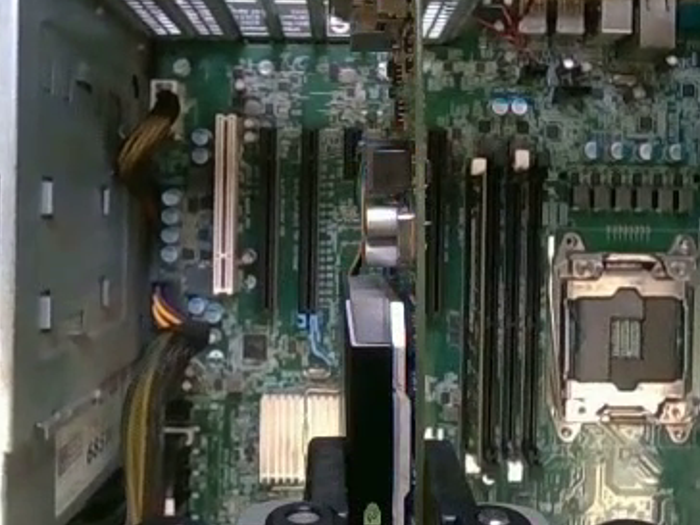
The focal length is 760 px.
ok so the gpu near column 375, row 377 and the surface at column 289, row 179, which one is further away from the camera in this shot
the surface at column 289, row 179

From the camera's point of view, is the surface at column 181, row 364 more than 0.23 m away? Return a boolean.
true

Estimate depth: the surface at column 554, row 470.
0.381 m

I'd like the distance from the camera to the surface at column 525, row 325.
0.373 m

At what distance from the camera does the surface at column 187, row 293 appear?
0.370 m

